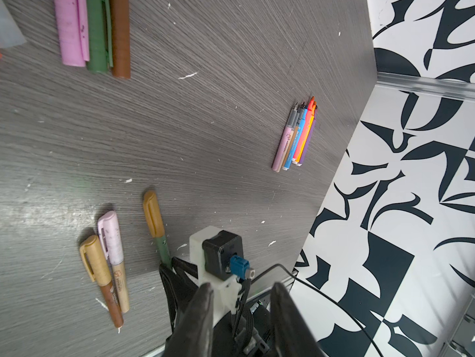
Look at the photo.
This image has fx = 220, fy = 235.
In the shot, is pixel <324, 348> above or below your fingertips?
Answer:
below
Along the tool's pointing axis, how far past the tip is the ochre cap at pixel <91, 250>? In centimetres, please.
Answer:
9.1 centimetres
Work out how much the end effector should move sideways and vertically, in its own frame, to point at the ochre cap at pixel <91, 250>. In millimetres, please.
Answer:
138 millimetres left; 67 millimetres down
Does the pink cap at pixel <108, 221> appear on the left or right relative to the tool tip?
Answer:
left
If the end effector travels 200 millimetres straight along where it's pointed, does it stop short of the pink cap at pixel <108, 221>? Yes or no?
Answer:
no
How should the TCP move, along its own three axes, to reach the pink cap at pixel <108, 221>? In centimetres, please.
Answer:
12.3 centimetres left; 4.6 centimetres down; 10.5 centimetres forward
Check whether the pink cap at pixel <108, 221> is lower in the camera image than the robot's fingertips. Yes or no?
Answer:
no
